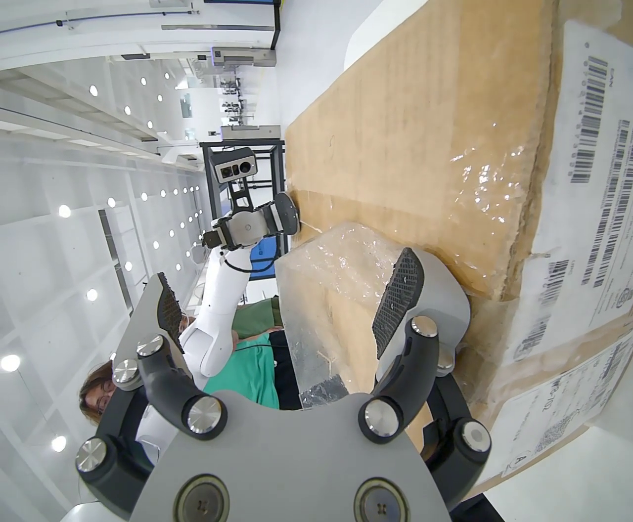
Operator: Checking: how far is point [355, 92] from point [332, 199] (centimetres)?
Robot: About 8.0cm.
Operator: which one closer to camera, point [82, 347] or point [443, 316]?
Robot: Point [443, 316].
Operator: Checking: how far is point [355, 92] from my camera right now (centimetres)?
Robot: About 12.7cm.
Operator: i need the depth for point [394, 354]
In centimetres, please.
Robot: About 7.4cm.
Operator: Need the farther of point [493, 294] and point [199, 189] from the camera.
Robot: Point [199, 189].
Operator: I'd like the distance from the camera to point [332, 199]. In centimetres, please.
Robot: About 19.3cm.
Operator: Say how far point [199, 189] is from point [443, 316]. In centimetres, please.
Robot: About 692.2cm.
